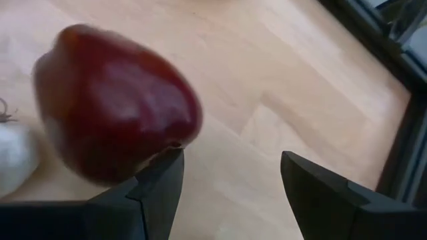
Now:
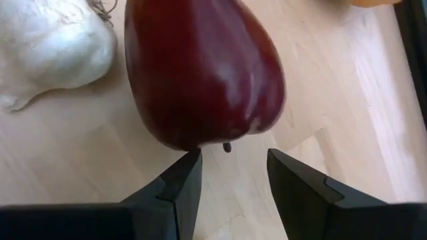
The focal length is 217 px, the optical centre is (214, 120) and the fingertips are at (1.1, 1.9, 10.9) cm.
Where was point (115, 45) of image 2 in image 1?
[30, 134]
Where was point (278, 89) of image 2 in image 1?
[187, 101]
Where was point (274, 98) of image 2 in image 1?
[186, 112]
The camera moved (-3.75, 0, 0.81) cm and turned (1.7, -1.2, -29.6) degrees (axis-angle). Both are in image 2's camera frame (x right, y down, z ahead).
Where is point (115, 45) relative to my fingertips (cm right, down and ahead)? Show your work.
Same point in image 1: (30, 134)
Lens distortion: small
Corrected for the turn = (30, 134) rotated by (-1.7, 1.2, 29.6) degrees = (53, 50)
Parallax in x = 53 - 115 = -62 px
Pixels from centre = 53 - 214 = -161 px
Depth = (focal length × move right - pixels from centre × move ahead) / parallax = (217 × (-3.75) - (-161) × 0.81) / (-62) = (-813.75 - (-130.41)) / (-62) = -683.34 / (-62) = 11.0 cm
Right of the camera = (x - centre x) × depth / focal length = (115 - 214) × 11.0 / 217 = -5.0 cm
Down from the camera = (y - centre y) × depth / focal length = (45 - 120) × 11.0 / 217 = -3.8 cm
From the fingertips = (right, down, depth) - fingertips = (-5.0, -3.8, 11.0) - (1.1, 1.9, 10.9) = (-6.1, -5.7, 0.1) cm
Would closing now pinch that exact spot? no
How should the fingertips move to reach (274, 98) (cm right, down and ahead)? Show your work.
Same point in image 1: (186, 112)
Lens distortion: small
Corrected for the turn = (186, 112) rotated by (-1.7, 1.2, 29.6) degrees = (196, 107)
Parallax in x = 196 - 274 = -78 px
Pixels from centre = 196 - 214 = -18 px
Depth = (focal length × move right - pixels from centre × move ahead) / parallax = (217 × (-3.75) - (-18) × 0.81) / (-78) = (-813.75 - (-14.58)) / (-78) = -799.17 / (-78) = 10.2 cm
Right of the camera = (x - centre x) × depth / focal length = (274 - 214) × 10.2 / 217 = 2.8 cm
Down from the camera = (y - centre y) × depth / focal length = (98 - 120) × 10.2 / 217 = -1.0 cm
From the fingertips = (right, down, depth) - fingertips = (2.8, -1.0, 10.2) - (1.1, 1.9, 10.9) = (1.7, -2.9, -0.7) cm
Would closing now pinch that exact spot? no
